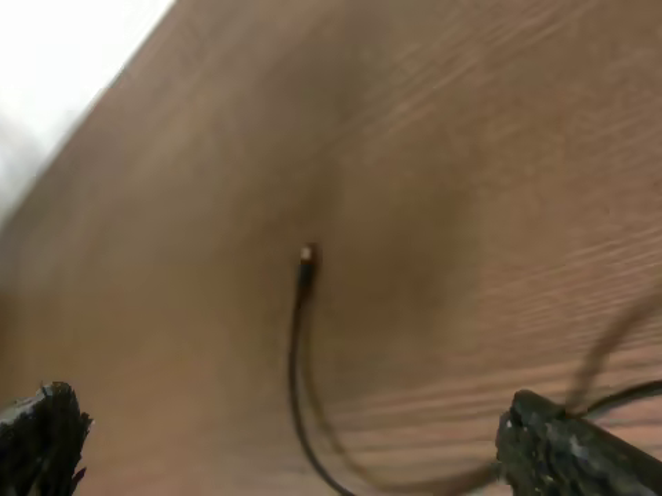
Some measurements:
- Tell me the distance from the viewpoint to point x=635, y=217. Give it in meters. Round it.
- ~0.18 m
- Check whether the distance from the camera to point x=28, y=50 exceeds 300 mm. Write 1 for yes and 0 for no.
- 1
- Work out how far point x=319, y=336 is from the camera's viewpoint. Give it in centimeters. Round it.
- ~27 cm
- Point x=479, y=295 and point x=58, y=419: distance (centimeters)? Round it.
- ~18 cm
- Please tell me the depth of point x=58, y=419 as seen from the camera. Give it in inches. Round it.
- ~3 in
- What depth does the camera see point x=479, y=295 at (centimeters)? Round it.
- ~22 cm
